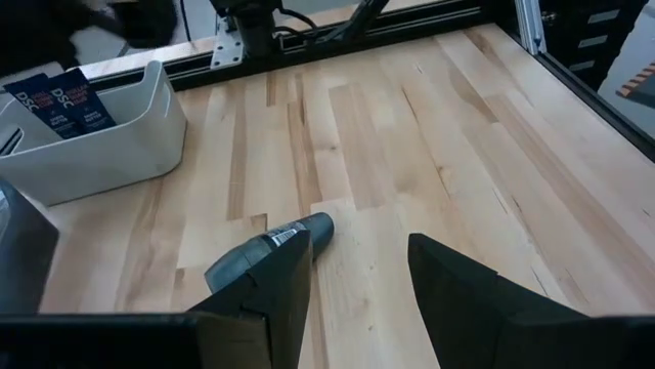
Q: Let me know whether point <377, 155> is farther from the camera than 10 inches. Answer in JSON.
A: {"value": true}
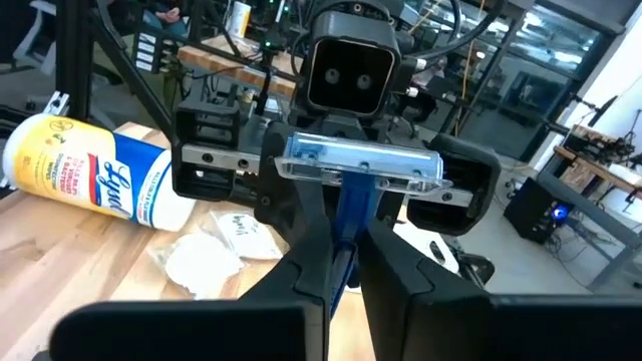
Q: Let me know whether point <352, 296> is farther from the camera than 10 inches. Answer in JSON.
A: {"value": true}
